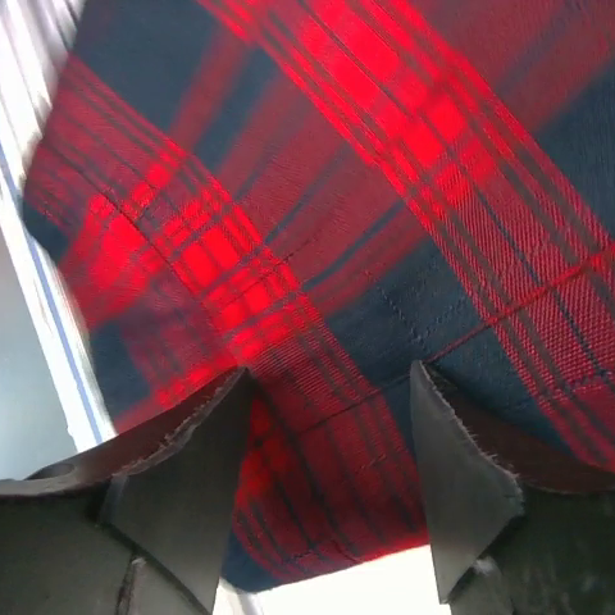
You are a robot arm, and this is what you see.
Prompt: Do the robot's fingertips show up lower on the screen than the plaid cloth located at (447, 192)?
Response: yes

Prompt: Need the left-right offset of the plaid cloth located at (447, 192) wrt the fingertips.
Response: 3.0 centimeters right

